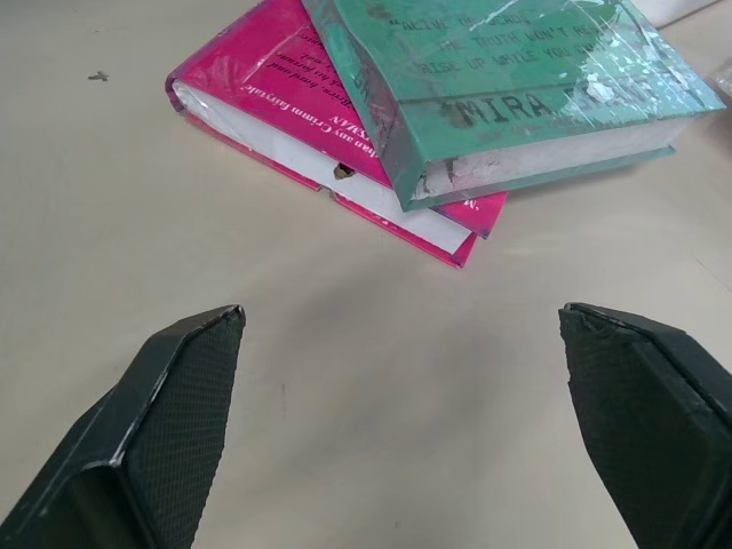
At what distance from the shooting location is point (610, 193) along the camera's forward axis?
0.743 ft

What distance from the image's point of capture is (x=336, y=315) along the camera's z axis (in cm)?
16.3

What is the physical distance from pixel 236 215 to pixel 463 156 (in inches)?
3.50

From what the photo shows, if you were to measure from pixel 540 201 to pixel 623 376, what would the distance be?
0.154 meters

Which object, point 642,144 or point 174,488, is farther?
point 642,144

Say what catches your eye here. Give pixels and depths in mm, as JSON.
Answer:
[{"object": "book", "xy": [503, 80], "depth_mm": 182}]

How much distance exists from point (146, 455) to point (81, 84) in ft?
0.633

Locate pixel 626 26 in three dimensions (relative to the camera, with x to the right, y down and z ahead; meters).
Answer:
(0.135, -0.125, 0.225)

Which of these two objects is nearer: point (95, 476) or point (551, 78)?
point (95, 476)

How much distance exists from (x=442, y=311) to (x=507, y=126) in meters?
0.074

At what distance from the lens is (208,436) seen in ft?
0.274

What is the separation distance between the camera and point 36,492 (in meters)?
0.053

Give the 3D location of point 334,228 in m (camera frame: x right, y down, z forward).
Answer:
(-0.010, -0.019, 0.184)

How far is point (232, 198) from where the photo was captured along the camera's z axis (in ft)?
0.591

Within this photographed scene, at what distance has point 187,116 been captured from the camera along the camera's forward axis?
19.5cm

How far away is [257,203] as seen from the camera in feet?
0.596

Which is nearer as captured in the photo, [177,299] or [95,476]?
[95,476]

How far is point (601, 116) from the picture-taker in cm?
18.5
